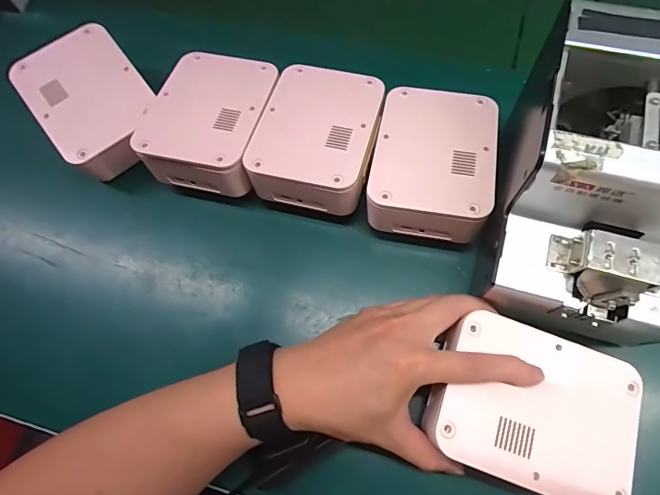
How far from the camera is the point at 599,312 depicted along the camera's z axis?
10.22 inches

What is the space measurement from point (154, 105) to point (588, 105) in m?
0.354

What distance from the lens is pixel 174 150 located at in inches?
14.49

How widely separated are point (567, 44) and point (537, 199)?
10.1 centimetres

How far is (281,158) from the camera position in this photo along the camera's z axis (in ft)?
1.121

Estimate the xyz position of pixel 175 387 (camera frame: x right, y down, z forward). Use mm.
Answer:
(-111, 101, 302)

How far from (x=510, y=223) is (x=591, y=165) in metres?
0.070

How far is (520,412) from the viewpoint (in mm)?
260

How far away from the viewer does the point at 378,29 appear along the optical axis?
0.691 meters

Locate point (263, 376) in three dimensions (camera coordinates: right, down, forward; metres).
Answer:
(-0.043, 0.084, 0.271)

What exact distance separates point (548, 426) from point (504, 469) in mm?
40

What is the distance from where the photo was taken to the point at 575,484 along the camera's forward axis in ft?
0.809

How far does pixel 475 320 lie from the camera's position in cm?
27.8

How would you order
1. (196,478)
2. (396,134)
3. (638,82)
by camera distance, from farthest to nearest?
(396,134), (196,478), (638,82)

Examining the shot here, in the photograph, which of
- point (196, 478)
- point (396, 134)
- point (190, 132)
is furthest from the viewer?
point (190, 132)

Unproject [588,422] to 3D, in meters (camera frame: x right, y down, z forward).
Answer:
(0.169, 0.115, 0.259)

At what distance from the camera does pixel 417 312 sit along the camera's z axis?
28.0cm

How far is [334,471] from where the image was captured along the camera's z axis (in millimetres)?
310

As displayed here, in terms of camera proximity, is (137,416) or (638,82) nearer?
(638,82)

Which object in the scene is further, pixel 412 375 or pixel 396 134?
pixel 396 134

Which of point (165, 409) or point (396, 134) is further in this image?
point (396, 134)

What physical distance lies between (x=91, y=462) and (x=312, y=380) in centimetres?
15.1

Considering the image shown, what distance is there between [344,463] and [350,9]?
68.5cm
